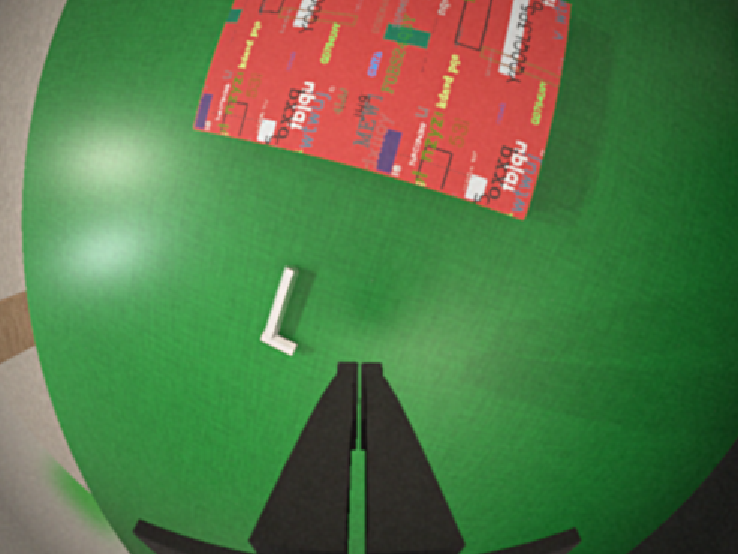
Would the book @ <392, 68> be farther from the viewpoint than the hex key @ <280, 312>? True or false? False.
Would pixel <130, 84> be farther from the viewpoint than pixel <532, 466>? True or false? False.
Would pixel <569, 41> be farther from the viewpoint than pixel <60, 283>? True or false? False.
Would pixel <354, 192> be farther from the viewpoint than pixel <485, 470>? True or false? False.
